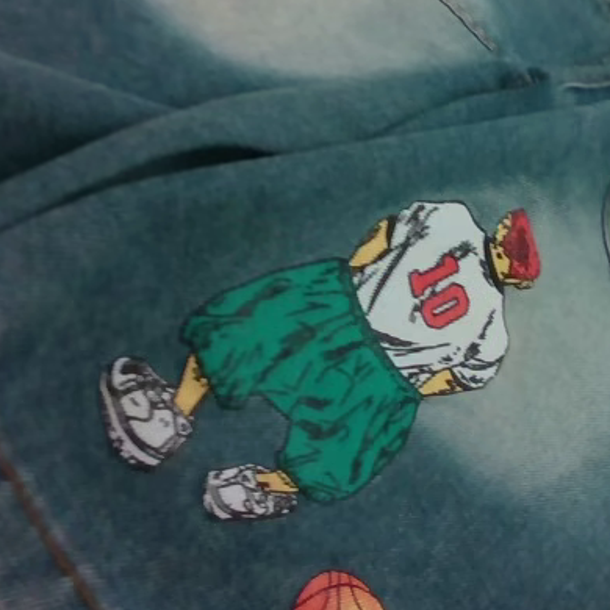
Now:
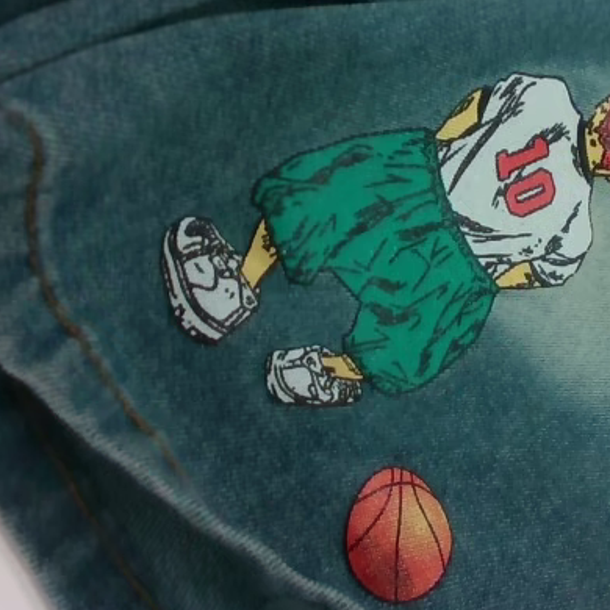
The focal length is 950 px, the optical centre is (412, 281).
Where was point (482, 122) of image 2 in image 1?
[392, 247]
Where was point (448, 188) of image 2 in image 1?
[366, 309]
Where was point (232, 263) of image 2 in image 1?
[165, 395]
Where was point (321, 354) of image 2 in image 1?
[255, 471]
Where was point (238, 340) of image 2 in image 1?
[175, 464]
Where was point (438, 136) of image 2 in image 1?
[351, 264]
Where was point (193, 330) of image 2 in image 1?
[132, 459]
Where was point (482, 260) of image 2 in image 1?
[404, 371]
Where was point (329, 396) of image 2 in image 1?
[264, 509]
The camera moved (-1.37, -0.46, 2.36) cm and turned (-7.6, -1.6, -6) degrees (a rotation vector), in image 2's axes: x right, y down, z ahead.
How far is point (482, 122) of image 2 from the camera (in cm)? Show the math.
Same point in image 1: (392, 247)
Lens distortion: small
Without the rotation = (392, 247) rotated by (7.6, 1.6, 6) degrees = (429, 119)
Disparity in x = 429 - 482 = -53 px
Pixels from centre = 429 - 412 = 17 px
Depth = (focal length * move right - pixels from centre * move ahead) / disparity = (950 * (-1.37) - 17 * 2.36) / (-53) = (-1301.5 - 40.12) / (-53) = -1341.62 / (-53) = 25.3 cm
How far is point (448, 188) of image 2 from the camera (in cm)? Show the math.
Same point in image 1: (366, 309)
Lens distortion: small
Without the rotation = (366, 309) rotated by (7.6, 1.6, 6) degrees = (396, 179)
Disparity in x = 396 - 448 = -52 px
Pixels from centre = 396 - 412 = -16 px
Depth = (focal length * move right - pixels from centre * move ahead) / disparity = (950 * (-1.37) - (-16) * 2.36) / (-52) = (-1301.5 - (-37.76)) / (-52) = -1263.74 / (-52) = 24.3 cm
